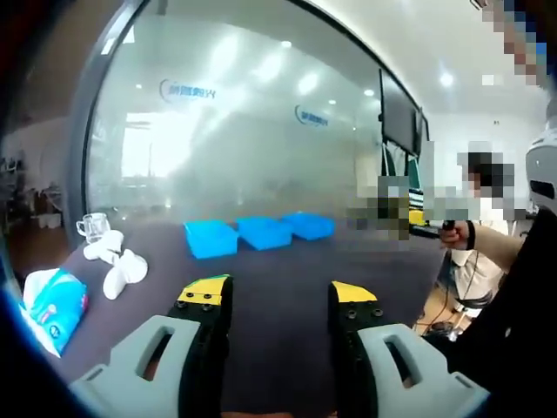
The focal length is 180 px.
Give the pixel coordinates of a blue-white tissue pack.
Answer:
(54, 305)

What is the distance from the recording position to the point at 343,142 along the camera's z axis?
3.567 ft

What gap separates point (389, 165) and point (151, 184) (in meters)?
1.110

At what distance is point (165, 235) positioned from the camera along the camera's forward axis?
506 millimetres

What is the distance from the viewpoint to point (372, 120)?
1262 millimetres

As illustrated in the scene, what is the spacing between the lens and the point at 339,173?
3.619 ft

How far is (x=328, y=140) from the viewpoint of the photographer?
3.319 feet

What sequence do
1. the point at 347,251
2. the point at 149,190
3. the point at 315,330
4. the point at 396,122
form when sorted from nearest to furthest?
the point at 315,330 < the point at 347,251 < the point at 149,190 < the point at 396,122

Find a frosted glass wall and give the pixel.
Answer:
[244, 131]

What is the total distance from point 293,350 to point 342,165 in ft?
3.582

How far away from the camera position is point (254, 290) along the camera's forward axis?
29.7 cm

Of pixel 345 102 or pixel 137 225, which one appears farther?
pixel 345 102

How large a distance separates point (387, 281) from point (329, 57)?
1.306 meters

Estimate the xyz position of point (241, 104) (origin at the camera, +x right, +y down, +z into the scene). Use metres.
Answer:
(-0.179, -0.420, 0.696)

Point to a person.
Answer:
(474, 252)

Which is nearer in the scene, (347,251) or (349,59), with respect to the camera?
(347,251)

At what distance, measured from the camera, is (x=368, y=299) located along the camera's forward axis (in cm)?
7.8

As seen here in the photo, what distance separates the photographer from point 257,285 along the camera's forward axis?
12.34 inches

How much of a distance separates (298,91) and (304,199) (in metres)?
0.587

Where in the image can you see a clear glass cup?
[94, 227]

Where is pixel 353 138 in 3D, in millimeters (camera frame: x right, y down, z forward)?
(481, -438, 1144)
